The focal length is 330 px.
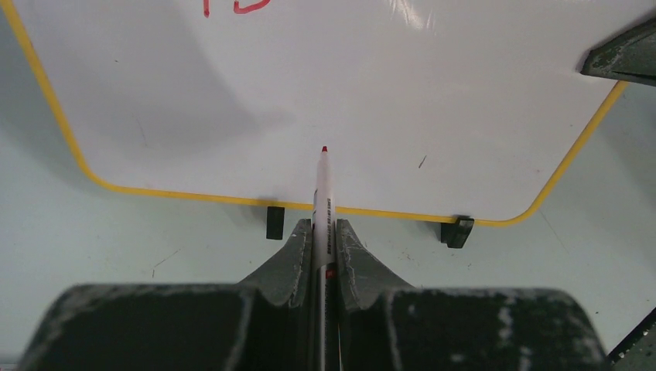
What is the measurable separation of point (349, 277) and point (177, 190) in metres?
0.211

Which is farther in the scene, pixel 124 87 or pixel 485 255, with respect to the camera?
pixel 485 255

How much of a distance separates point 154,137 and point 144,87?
35 mm

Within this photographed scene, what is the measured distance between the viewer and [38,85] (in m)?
0.274

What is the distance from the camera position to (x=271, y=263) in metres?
0.094

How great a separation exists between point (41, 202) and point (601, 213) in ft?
1.636

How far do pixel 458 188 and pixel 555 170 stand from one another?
0.069 meters

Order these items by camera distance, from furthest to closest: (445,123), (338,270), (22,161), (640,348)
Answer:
(640,348)
(22,161)
(445,123)
(338,270)

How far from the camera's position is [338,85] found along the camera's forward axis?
20.1 cm

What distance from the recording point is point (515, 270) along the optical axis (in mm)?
304

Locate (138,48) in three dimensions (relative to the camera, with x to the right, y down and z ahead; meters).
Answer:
(-0.108, -0.078, 0.187)

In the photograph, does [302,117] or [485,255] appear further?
[485,255]

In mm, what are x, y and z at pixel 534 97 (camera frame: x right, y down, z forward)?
(127, -55, 206)

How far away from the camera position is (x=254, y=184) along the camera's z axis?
0.823ft

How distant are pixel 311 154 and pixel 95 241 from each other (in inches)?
7.53

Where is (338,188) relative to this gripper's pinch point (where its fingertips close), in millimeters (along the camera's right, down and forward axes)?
(8, -17, 104)

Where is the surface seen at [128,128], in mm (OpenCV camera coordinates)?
(-135, -38, 219)

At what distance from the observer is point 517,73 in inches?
7.72

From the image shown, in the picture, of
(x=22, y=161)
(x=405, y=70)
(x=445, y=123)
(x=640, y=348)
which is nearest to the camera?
(x=405, y=70)

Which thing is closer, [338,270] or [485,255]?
[338,270]

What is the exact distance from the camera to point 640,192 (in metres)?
0.326

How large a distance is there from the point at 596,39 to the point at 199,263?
308 mm

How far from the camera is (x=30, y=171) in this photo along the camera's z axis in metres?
0.266

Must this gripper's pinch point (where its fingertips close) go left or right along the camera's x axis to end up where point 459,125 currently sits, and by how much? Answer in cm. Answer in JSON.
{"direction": "right", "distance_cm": 8.6}

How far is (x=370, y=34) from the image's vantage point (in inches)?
7.16

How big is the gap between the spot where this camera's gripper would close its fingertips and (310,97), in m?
0.094

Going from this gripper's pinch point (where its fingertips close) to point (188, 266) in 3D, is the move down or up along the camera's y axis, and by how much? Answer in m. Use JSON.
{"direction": "down", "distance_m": 0.047}
